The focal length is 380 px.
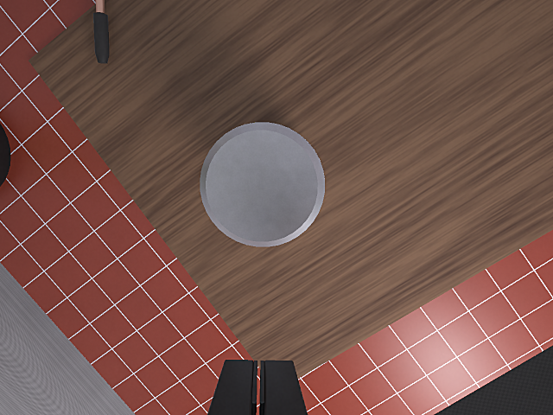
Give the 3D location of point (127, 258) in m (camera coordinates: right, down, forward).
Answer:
(-0.134, 0.045, 0.335)

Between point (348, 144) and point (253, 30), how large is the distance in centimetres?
11.7

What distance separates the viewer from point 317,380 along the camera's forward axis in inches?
13.81

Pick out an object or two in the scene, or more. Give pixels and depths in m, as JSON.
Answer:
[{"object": "can", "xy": [262, 184], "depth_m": 0.194}, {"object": "plug", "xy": [101, 33], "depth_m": 0.289}]

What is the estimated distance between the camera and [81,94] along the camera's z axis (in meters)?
0.31

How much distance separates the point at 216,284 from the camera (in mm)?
335

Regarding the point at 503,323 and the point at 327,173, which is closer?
the point at 327,173

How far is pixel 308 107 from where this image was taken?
304mm

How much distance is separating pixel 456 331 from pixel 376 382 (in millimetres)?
86

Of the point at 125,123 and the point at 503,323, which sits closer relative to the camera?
the point at 125,123

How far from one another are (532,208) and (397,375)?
18.5cm

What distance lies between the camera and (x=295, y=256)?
0.33 metres

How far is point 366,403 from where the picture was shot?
35.3cm

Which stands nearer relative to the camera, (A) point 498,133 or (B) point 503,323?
(A) point 498,133

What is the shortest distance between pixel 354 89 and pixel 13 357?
630 mm

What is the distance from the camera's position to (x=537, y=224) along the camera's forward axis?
12.41 inches

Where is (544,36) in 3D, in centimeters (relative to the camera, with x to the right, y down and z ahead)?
(20.2, -12.9, 28.9)

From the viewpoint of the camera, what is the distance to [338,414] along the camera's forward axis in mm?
357
